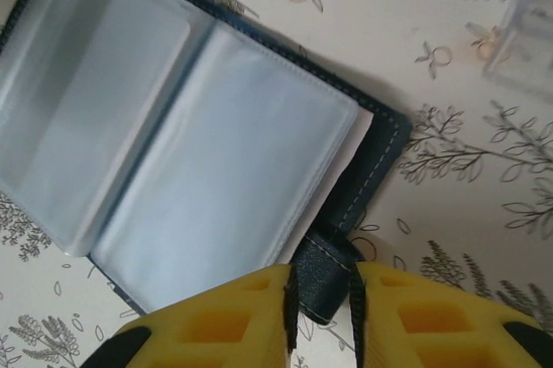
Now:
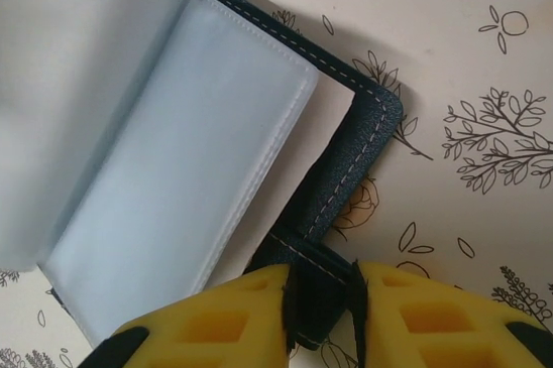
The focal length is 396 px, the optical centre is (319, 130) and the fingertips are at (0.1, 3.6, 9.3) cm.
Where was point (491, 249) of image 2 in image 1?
[423, 227]
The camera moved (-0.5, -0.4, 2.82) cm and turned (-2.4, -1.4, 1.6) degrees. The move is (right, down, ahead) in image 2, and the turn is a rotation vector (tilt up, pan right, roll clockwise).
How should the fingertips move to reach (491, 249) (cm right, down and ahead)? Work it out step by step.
In image 1: (423, 227)
Lens distortion: small
Without the rotation = (423, 227) rotated by (2.4, 1.4, -1.6) degrees = (435, 207)
Parallax in x = 435 - 491 = -56 px
Pixels from centre = 435 - 319 = 116 px
Depth = (focal length · move right - pixels from centre · move ahead) / parallax = (396 · (-0.5) - 116 · 2.82) / (-56) = (-198 - 327.12) / (-56) = -525.12 / (-56) = 9.4 cm
Right of the camera = (x - centre x) · depth / focal length = (491 - 319) · 9.4 / 396 = 4.1 cm
Down from the camera = (y - centre y) · depth / focal length = (249 - 130) · 9.4 / 396 = 2.8 cm
From the fingertips = (right, down, depth) - fingertips = (4.1, 2.8, 9.4) - (0.1, 3.6, 9.3) = (4.0, -0.8, 0.1) cm
If I closed now, would that point be between the fingertips? maybe
